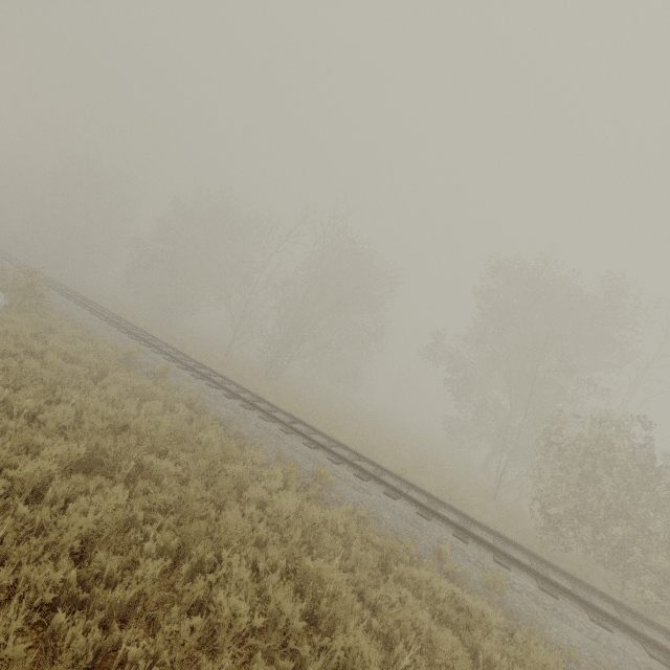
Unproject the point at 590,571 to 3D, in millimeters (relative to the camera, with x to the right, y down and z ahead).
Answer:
(8214, 7575, 10750)

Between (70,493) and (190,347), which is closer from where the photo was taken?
(70,493)

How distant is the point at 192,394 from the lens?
36.8ft

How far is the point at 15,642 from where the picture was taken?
2.81m

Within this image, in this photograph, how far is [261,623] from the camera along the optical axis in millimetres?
3729

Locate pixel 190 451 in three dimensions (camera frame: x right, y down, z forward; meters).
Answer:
(-3.23, 2.60, 7.46)

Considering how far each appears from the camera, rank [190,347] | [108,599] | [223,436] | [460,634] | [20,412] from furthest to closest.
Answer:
[190,347]
[223,436]
[20,412]
[460,634]
[108,599]

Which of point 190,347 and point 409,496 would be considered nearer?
point 409,496

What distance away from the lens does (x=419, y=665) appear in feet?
14.3

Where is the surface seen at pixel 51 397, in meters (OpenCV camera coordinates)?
(-6.41, 1.41, 7.59)

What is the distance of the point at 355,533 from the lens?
7.00 meters

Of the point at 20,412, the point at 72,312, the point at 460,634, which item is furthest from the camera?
the point at 72,312

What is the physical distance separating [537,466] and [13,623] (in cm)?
1792

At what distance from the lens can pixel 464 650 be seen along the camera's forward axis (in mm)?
5102

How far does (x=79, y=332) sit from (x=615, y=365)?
3145 cm

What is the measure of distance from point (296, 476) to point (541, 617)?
5.79 meters

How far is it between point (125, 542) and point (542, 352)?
19087mm

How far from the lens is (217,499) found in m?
6.35

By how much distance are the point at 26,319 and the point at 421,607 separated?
15.6 metres

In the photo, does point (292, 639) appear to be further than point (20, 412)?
No

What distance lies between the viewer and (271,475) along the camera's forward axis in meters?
8.20
